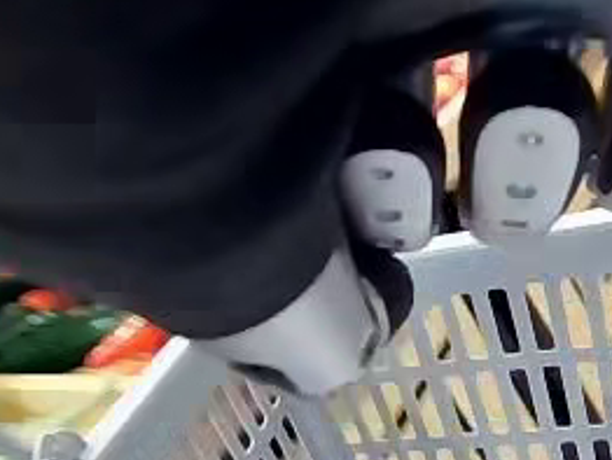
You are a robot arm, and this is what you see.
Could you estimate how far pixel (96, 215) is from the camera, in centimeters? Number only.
6.6
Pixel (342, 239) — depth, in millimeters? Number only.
87
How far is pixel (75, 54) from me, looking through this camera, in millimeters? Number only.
53
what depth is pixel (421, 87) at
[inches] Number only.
3.6
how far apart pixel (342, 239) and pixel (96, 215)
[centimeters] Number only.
3.2
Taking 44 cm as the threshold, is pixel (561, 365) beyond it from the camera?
nope
